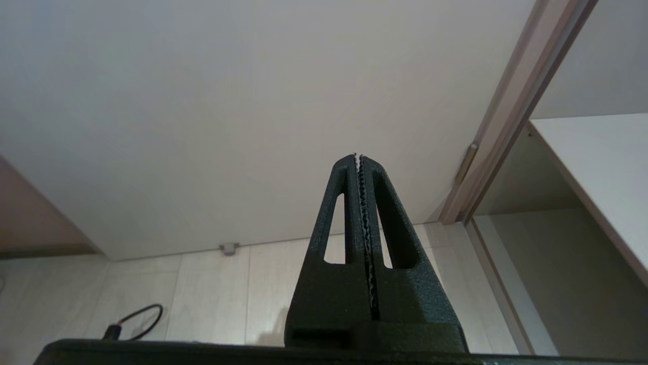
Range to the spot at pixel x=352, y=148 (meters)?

About 0.694 m from the camera.

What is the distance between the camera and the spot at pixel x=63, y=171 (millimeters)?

Maybe 653 mm.

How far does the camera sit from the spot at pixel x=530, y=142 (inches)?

Looks like 27.5 in.

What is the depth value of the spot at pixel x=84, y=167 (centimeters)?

Around 65.2 cm.

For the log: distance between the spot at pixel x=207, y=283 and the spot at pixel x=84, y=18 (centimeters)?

I'd say 67.2 cm.

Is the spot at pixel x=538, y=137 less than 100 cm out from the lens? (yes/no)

Yes

